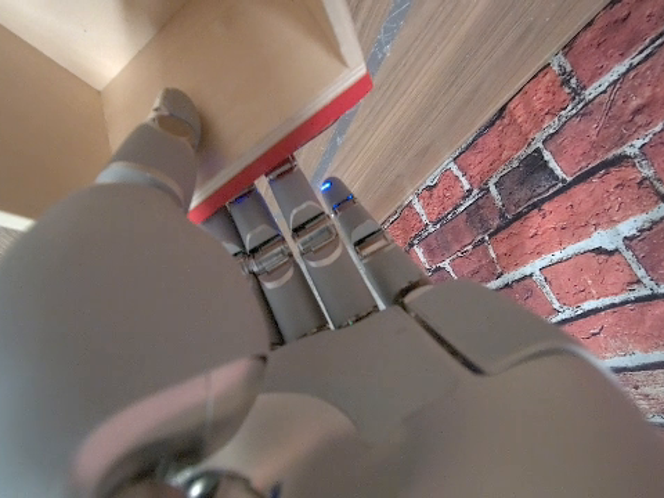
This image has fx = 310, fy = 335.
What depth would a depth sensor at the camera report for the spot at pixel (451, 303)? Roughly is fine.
roughly 3 in
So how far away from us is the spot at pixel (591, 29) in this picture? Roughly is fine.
roughly 14 in
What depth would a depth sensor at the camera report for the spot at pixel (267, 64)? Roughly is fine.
roughly 4 in
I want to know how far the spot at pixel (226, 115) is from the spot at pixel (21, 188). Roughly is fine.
roughly 3 in
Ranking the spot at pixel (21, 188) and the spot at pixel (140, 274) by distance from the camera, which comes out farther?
the spot at pixel (21, 188)
